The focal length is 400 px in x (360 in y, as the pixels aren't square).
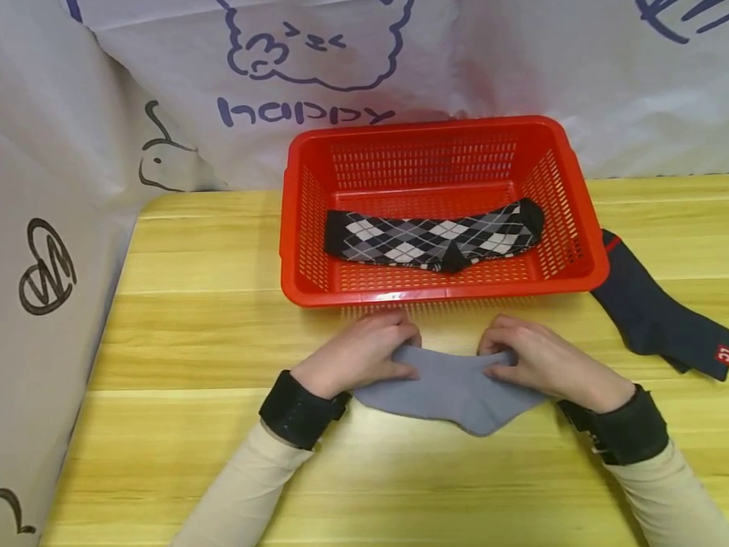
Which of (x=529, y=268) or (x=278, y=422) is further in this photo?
(x=529, y=268)

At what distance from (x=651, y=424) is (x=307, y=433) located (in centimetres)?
31.4

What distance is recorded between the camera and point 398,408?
46.2cm

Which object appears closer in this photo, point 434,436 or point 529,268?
point 434,436

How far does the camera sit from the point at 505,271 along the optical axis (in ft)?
1.735

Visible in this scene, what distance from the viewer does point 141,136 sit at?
0.522 metres

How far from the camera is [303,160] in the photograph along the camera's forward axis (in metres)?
0.523

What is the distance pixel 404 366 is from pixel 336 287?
15.3 cm

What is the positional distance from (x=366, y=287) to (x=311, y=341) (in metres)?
0.106

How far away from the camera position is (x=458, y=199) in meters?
0.586

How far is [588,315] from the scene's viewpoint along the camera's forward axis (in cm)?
49.5

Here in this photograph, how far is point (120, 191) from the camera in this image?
0.557 m

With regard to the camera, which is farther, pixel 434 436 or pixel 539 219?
pixel 539 219

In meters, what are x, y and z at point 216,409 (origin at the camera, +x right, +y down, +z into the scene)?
(-0.175, 0.180, 0.485)

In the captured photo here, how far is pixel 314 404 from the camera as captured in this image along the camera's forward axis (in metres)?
0.372

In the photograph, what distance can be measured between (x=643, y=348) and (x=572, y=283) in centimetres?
16.3

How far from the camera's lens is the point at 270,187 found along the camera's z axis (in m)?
0.623

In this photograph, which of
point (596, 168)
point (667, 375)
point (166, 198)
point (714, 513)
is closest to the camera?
point (714, 513)

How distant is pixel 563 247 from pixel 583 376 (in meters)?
0.182

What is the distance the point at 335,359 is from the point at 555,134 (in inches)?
16.12

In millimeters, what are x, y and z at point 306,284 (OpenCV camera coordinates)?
(-66, 14, 463)

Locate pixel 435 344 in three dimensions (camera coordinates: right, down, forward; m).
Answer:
(0.090, 0.099, 0.495)

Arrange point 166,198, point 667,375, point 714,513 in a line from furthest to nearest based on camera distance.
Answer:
point 166,198 → point 667,375 → point 714,513
